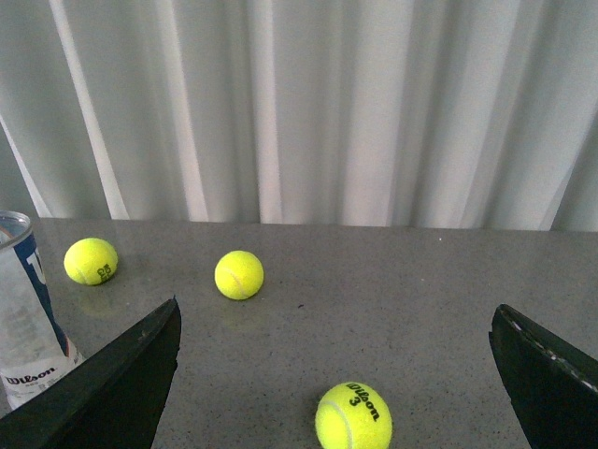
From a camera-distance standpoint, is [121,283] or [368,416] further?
[121,283]

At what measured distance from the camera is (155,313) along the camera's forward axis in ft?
0.297

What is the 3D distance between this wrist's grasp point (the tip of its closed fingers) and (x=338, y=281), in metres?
0.481

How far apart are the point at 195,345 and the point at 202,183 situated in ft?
1.072

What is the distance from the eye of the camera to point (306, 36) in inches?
22.22

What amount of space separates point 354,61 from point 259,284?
0.376 meters

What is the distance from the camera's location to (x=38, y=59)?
24.11 inches

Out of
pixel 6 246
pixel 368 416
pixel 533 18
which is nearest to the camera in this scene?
pixel 6 246

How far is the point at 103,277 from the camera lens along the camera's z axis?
0.552 meters

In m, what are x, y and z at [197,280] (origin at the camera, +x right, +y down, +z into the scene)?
(-0.157, 0.079, 0.574)

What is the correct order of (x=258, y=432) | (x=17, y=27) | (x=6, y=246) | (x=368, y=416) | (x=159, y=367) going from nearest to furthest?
(x=159, y=367) → (x=6, y=246) → (x=368, y=416) → (x=258, y=432) → (x=17, y=27)

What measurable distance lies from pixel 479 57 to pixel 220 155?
1.489ft

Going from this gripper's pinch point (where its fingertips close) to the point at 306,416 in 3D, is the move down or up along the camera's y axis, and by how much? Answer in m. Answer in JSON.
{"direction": "down", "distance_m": 0.168}

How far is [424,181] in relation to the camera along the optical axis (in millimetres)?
711

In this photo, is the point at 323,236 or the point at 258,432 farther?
the point at 323,236

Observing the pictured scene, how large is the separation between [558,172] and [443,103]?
0.240 m

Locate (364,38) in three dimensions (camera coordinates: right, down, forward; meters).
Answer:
(0.099, -0.286, 0.557)

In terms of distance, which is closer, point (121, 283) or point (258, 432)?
point (258, 432)

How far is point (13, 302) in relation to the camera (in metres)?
0.294

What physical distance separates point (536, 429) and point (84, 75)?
696 millimetres

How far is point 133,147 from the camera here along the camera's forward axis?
678 mm

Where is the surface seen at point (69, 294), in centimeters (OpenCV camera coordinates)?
(-33.9, 9.6, 54.4)

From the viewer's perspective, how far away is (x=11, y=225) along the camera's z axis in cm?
31.1

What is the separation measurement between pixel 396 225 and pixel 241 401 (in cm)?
47.0

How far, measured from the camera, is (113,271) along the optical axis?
1.858 ft

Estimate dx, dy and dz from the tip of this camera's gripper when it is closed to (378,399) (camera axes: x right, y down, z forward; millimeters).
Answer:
(64, 132, 234)

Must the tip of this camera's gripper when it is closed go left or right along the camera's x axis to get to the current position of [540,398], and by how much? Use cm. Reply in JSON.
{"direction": "right", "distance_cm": 4.5}
